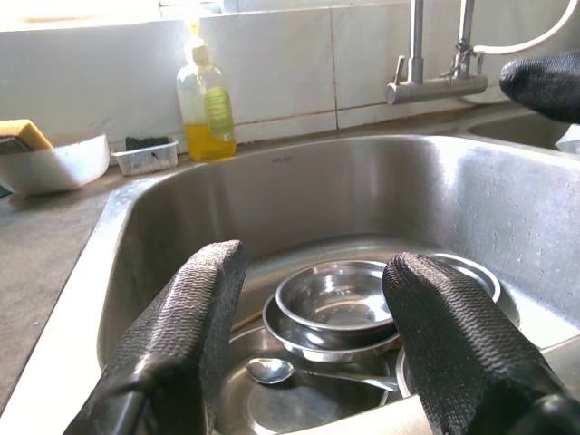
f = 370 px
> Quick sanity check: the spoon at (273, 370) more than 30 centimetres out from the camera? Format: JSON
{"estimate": true}
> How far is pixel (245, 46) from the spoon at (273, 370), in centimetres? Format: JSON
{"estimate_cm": 45.1}
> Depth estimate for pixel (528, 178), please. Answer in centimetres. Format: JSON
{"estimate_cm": 41.5}
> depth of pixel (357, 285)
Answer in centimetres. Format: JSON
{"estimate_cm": 46.4}
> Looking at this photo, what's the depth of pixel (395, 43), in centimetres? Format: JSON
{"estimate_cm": 61.6}
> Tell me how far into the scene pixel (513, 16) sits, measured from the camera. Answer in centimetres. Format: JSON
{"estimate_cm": 65.8}
